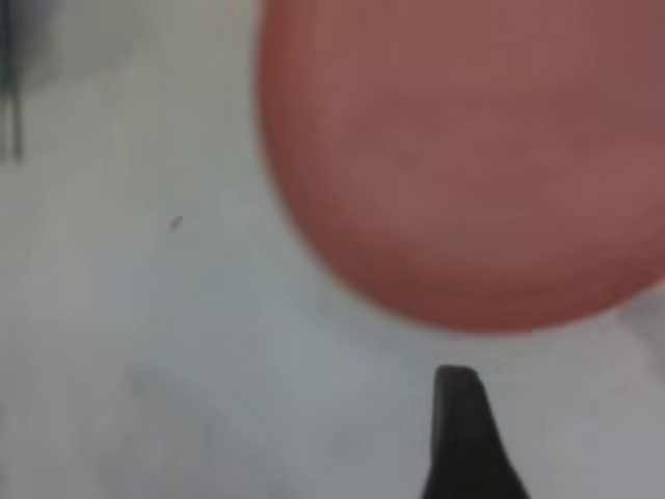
**Question:** Assess if the spot at (x=283, y=268) is at a larger distance from the camera than the spot at (x=405, y=277). Yes or no?
**Answer:** Yes.

**Question:** Let me check the distance from the spot at (x=155, y=77) to the spot at (x=274, y=79). Tell me briefly.
**Answer:** approx 0.095 m

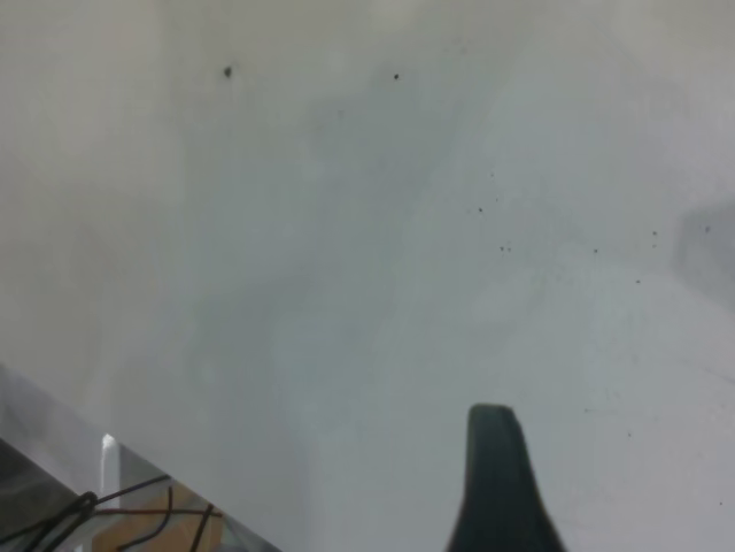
**Question:** Assess if the spot at (x=519, y=482) is at a larger distance from the camera than the spot at (x=686, y=129). Yes or no?
**Answer:** No.

**Question:** Let me check the distance from the spot at (x=650, y=253) to the spot at (x=252, y=291). Tell me briefly.
**Answer:** approx 0.182 m

